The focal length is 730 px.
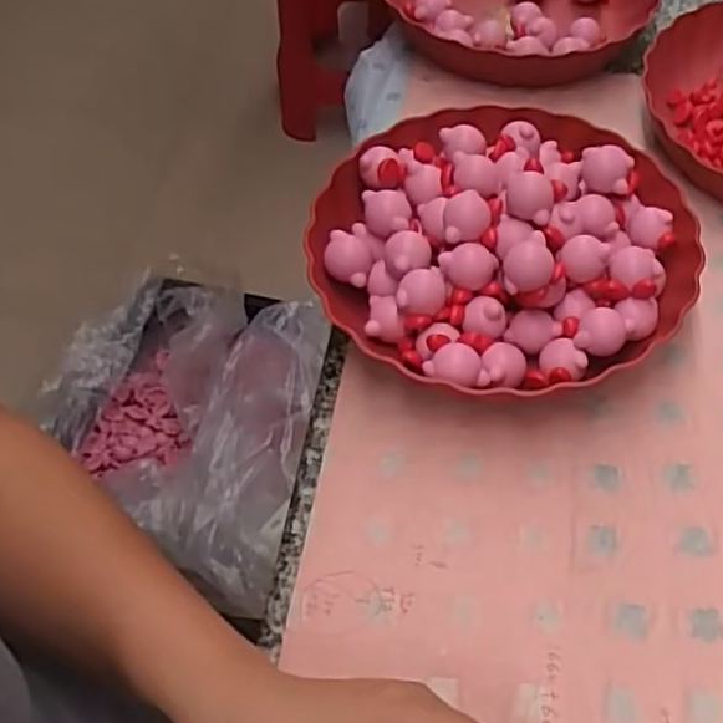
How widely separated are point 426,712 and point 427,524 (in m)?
0.123

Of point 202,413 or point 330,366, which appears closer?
point 330,366

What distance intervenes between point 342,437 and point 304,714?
16.9cm

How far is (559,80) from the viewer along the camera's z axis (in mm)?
589

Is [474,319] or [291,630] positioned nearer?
[291,630]

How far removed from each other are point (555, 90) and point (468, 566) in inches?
16.36

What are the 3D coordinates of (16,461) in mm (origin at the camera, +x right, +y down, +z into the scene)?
(-156, 47, 388)

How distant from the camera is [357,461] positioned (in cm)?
43.3

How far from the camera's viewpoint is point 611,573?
0.373 meters

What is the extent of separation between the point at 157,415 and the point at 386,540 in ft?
3.042

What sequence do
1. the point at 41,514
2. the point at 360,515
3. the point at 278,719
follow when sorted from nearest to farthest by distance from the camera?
the point at 278,719, the point at 41,514, the point at 360,515

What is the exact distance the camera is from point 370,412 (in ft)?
1.478

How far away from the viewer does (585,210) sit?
0.457 metres

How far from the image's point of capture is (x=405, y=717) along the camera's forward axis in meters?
0.291

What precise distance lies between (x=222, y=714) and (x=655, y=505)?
239 millimetres

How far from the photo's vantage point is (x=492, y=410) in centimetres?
44.1

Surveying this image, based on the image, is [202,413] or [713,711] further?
[202,413]

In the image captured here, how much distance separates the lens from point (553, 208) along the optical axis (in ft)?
1.431

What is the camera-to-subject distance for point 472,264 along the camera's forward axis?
1.445 feet

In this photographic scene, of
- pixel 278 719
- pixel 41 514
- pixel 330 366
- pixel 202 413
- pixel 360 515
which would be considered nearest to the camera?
pixel 278 719

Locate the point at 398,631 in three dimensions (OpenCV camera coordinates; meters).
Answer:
(0.021, 0.137, 0.377)

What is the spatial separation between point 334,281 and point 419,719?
268 millimetres

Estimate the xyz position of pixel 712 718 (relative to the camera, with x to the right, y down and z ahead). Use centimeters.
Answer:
(17.0, 17.4, 32.7)
